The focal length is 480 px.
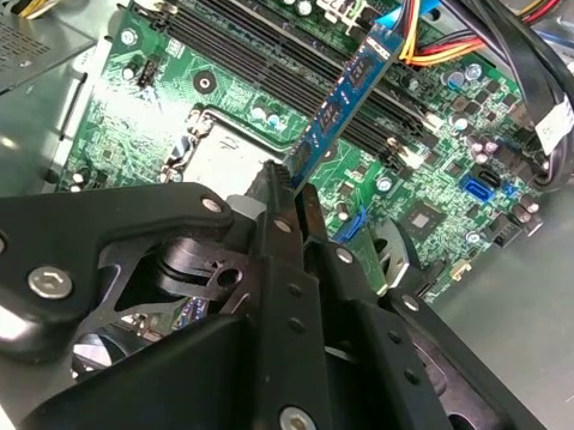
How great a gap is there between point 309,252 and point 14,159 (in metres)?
0.15

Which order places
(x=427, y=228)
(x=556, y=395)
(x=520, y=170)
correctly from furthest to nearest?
(x=427, y=228) > (x=520, y=170) > (x=556, y=395)

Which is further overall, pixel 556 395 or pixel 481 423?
pixel 556 395

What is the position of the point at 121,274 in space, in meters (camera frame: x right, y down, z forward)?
(-0.035, 0.013, 0.098)

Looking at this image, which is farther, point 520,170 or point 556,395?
point 520,170

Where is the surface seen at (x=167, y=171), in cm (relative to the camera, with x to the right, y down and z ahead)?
(-6.8, -2.4, 26.6)

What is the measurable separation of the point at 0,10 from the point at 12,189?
0.275ft

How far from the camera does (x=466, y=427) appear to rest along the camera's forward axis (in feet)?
0.33

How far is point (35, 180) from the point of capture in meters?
0.26

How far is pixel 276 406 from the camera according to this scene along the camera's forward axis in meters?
0.07

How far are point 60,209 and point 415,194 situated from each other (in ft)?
0.74

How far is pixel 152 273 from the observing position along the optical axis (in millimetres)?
109

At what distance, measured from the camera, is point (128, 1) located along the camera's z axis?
0.23 metres

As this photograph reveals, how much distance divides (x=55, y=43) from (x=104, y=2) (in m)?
0.04

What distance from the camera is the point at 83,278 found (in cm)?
7.5

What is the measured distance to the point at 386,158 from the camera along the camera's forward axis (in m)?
0.26

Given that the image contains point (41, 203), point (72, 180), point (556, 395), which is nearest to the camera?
point (41, 203)

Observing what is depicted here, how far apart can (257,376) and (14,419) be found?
34 millimetres

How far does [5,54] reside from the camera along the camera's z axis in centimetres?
18.0

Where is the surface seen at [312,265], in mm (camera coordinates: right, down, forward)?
(7, 14, 131)

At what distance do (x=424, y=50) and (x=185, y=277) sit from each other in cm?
15.4

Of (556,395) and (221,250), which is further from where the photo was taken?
(556,395)

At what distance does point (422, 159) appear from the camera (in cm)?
25.1
